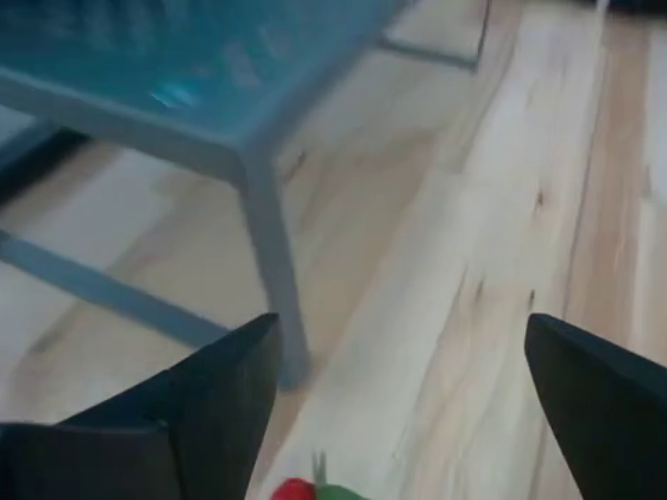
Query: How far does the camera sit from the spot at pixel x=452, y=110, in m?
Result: about 0.334 metres
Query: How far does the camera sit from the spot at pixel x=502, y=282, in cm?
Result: about 23.3 centimetres
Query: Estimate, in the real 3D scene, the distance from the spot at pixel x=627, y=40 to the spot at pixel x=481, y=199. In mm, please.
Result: about 271 millimetres
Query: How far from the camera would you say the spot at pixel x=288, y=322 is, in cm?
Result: about 16.2 centimetres
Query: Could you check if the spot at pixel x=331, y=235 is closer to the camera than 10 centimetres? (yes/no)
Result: no
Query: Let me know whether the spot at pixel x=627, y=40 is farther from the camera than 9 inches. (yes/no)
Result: yes
